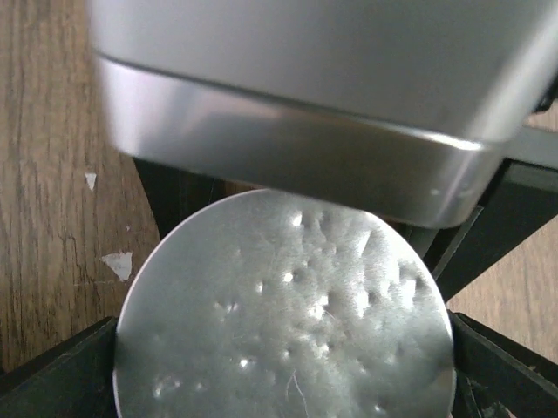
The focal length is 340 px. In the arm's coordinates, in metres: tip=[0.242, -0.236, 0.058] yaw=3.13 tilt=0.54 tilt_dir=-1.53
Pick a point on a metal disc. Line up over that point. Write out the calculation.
Metal disc: pixel (283, 305)
Spot straight below the gripper: (284, 336)
Error right in the image: about 0.001 m
Error up in the image: about 0.010 m
Image right, in the arm's axes = (cos(yaw), sin(yaw)) = (cos(3.13), sin(3.13)) = (-1.000, 0.012)
Image up, in the arm's axes = (-sin(yaw), cos(yaw)) = (-0.012, -1.000)
Move = error right * image right + error up * image up = 0.001 * (-1.000, 0.012) + 0.010 * (-0.012, -1.000) = (-0.001, -0.010) m
Goal = tip + move = (0.242, -0.236) + (-0.001, -0.010) = (0.241, -0.246) m
Distance to move = sqrt((-0.001)^2 + (-0.010)^2) = 0.010 m
Already lined up (within 0.02 m)? 0.010 < 0.02, so yes
